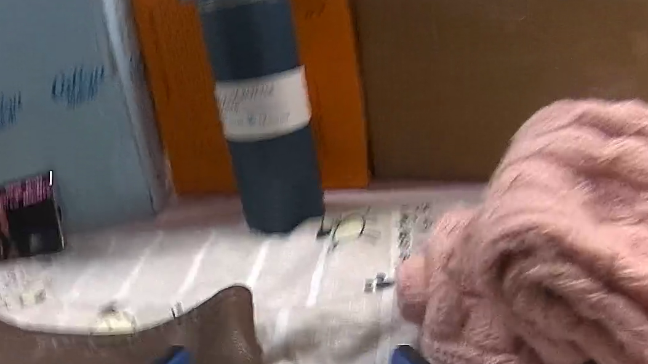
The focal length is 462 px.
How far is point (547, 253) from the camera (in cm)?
12.8
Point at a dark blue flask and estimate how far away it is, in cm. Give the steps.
Position in the image: (260, 94)
Endpoints: (214, 88), (303, 69)
Size in pixels = √((303 − 214)² + (88 − 69)²) = 91 px
True size ≈ 6.4 cm
Distance = focal length × true size ÷ size in pixels = 462 × 6.4 ÷ 91 = 32.5 cm
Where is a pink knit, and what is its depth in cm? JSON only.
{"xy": [610, 254], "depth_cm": 12.0}
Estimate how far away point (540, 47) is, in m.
0.29
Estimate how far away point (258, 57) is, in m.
0.29
